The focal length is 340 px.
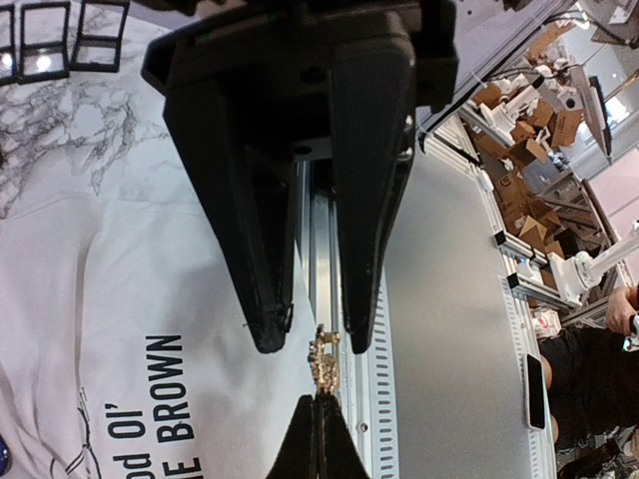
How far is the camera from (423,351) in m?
0.42

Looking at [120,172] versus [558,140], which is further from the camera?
[558,140]

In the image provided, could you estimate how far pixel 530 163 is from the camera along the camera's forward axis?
146.11 inches

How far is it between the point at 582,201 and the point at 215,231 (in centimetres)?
343.9

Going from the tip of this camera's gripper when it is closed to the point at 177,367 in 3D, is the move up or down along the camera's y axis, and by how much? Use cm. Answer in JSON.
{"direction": "down", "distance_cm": 5.6}

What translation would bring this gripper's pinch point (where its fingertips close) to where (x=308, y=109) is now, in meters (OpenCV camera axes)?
(-0.003, -0.099, 0.027)

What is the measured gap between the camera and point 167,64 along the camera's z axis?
0.318ft

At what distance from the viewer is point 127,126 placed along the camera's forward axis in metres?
0.34

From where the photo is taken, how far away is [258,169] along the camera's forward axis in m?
0.11

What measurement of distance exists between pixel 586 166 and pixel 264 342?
4.67 metres

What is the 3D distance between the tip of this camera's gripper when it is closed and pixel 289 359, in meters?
0.23

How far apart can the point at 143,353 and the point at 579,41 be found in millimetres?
4504

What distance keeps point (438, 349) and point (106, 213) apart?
1.440 feet

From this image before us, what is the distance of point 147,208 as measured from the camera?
0.30m

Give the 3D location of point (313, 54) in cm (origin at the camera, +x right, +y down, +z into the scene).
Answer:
(-0.1, -4.4, 7.5)

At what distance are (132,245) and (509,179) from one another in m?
3.52

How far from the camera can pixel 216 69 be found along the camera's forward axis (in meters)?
0.08

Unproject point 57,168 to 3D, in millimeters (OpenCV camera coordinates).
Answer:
(-259, -67, 268)

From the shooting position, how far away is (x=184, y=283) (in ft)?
0.94

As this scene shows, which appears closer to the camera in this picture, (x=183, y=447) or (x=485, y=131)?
(x=183, y=447)

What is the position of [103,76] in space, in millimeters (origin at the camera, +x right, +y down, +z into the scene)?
(-276, -205, 349)

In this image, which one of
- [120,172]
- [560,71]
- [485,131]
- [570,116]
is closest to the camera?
[120,172]

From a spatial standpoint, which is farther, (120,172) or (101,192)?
(120,172)

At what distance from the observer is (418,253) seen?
20.38 inches

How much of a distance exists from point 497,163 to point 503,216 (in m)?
1.06

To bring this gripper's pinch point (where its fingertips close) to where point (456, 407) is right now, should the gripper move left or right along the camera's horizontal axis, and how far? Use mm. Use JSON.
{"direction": "right", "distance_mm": 192}

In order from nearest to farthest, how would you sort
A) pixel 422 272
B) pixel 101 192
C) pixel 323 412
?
pixel 323 412 → pixel 101 192 → pixel 422 272
